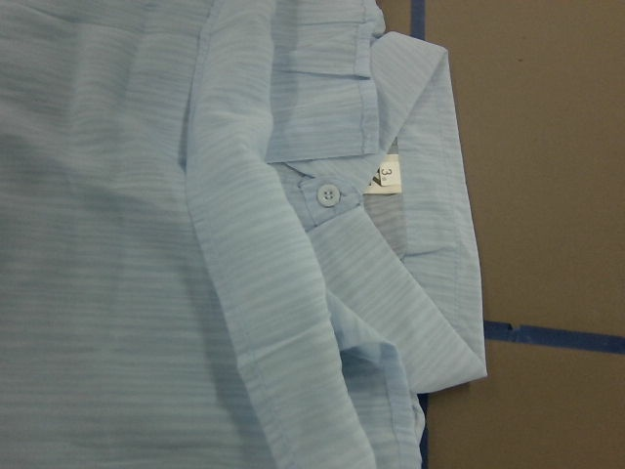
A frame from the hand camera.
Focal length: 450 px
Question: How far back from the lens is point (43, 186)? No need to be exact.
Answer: That's 22cm.

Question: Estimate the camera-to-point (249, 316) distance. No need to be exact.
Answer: The camera is 21cm from point (249, 316).

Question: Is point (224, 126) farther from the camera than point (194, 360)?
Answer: yes

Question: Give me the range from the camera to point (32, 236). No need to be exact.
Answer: About 21cm.

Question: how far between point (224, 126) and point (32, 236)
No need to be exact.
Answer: Straight line: 11cm.

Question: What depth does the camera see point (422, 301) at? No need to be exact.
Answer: Depth: 23cm.

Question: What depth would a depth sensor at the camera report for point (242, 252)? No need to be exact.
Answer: Roughly 21cm from the viewpoint.

